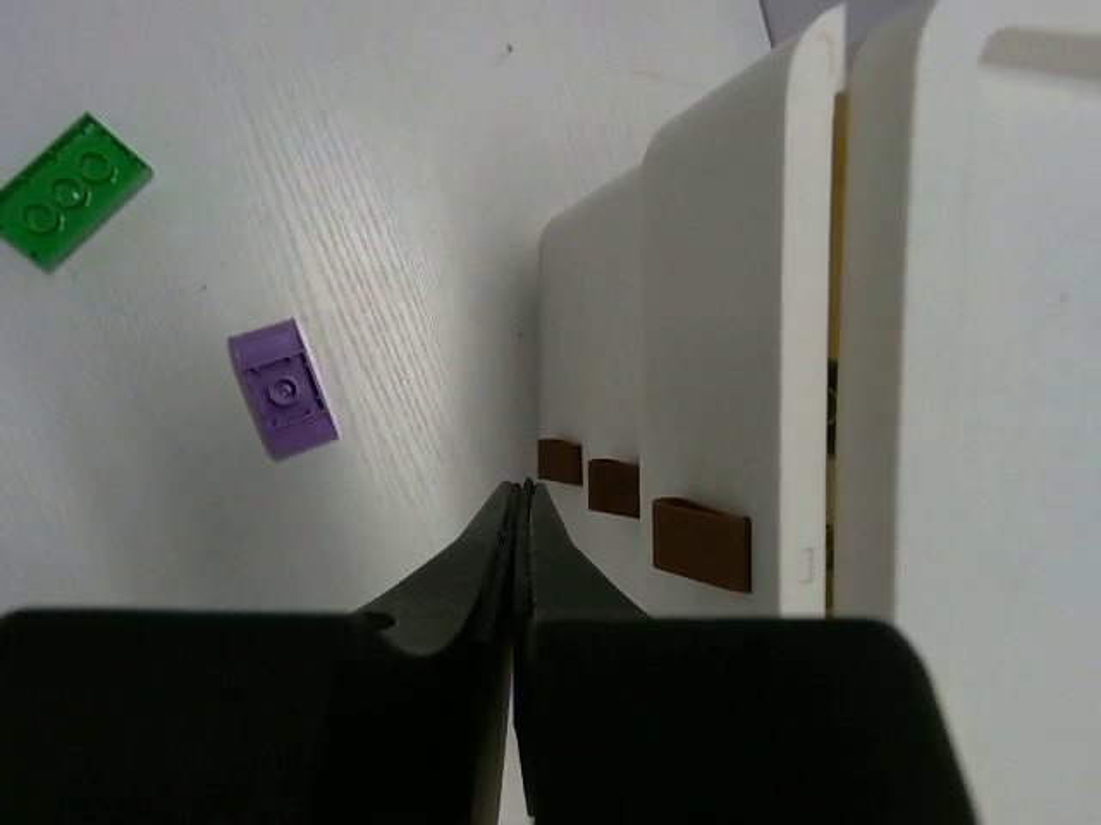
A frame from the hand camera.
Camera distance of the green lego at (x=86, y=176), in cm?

Maybe 29.1 cm.

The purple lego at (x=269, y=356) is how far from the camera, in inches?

12.3 in.

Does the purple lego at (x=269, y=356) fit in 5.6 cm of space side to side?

yep

